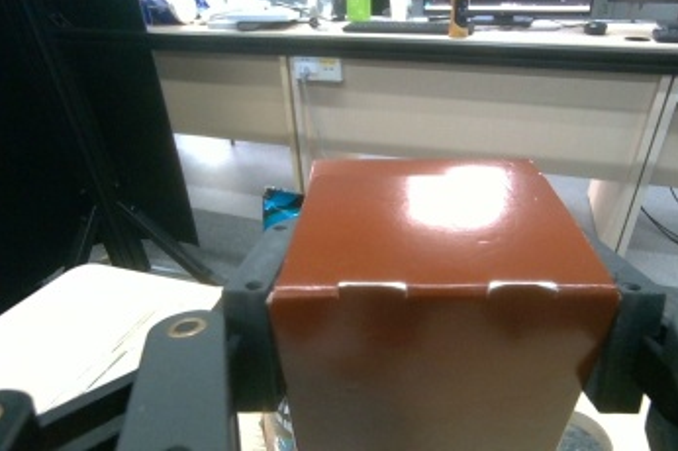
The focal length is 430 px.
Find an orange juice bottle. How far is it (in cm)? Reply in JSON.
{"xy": [455, 24], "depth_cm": 125.8}
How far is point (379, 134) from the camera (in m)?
1.516
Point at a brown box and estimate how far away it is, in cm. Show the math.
Position in the image: (443, 299)
Edge pixels: (271, 305), (616, 305)
Span in pixels = 616 - 271 = 345 px
Physical span ~ 5.5 cm
Depth = focal length * physical span / span in pixels = 430 * 5.5 / 345 = 6.9 cm
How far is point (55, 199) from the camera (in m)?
1.193
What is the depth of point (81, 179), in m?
1.232
